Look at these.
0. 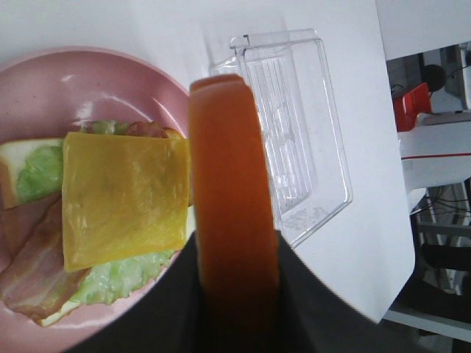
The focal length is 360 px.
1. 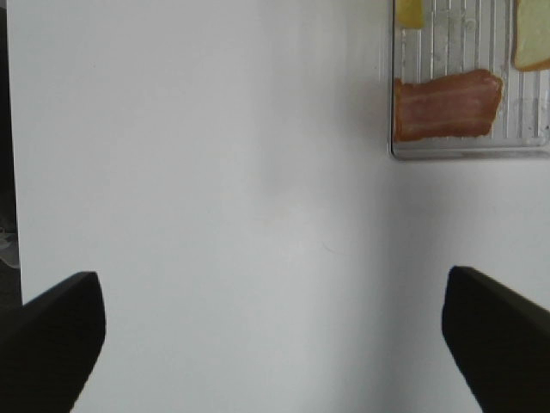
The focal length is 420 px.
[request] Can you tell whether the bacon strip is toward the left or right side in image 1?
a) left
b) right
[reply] b)
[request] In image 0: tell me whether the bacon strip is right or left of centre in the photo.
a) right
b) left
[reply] b)
